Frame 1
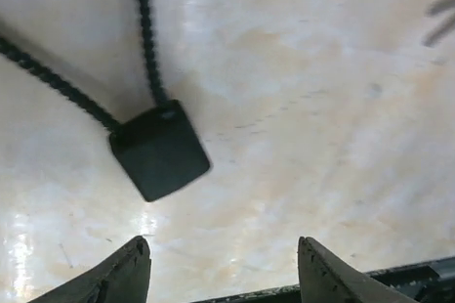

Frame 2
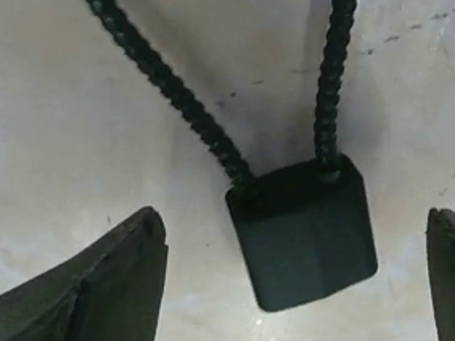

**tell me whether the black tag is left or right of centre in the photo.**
right

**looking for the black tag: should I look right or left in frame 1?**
left

